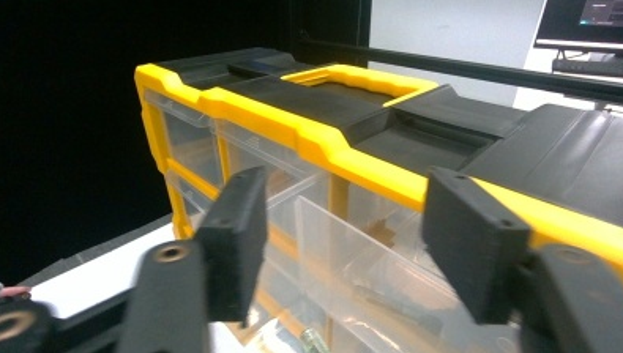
camera depth of pixel (180,227) (millimeters) = 422
estimated depth of pixel (492,89) (millimeters) = 1355
pixel (54,229) distance from lens (millimeters) = 1087
viewer distance to pixel (32,249) (millimeters) = 1071
